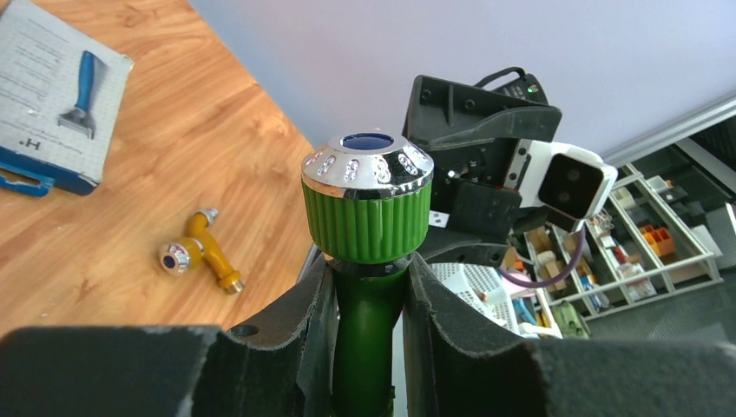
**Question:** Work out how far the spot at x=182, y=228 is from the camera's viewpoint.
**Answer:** 17.9 inches

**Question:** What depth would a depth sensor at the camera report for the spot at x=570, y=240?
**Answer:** 183.6 inches

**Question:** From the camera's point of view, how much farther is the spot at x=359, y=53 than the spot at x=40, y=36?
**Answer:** 13.8 inches

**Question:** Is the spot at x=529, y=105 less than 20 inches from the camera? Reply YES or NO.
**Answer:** YES

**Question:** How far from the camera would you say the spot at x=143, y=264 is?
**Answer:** 15.6 inches

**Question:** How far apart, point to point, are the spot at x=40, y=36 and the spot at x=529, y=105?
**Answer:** 18.9 inches

